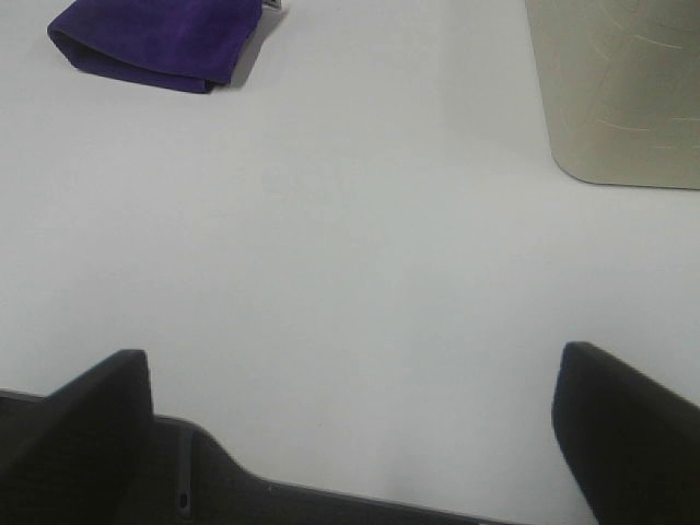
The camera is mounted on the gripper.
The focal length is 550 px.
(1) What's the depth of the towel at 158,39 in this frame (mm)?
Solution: 506 mm.
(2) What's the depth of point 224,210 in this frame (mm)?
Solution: 431 mm.
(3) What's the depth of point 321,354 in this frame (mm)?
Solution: 367 mm.
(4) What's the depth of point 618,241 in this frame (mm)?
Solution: 415 mm.
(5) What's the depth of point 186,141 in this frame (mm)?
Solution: 471 mm.
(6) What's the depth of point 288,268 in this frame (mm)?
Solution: 402 mm.
